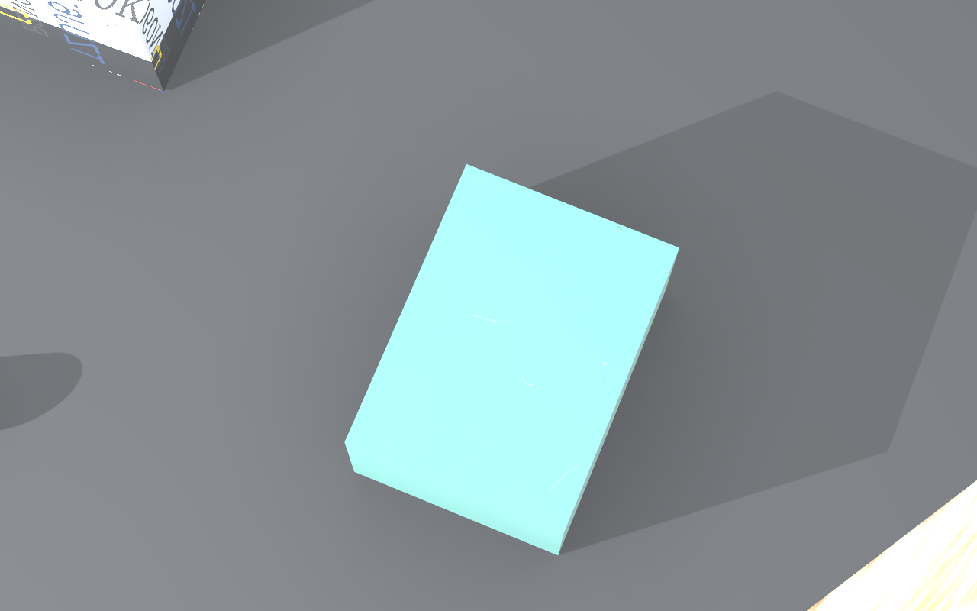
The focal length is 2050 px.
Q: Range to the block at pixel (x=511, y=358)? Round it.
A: 42 cm
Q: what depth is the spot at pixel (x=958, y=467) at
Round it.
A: 45 cm
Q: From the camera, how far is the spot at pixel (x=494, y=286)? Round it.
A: 43 cm
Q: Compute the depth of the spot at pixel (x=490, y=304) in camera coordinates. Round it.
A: 43 cm
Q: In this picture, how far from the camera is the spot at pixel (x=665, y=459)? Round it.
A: 45 cm
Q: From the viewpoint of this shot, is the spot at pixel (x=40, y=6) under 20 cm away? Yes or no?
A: No
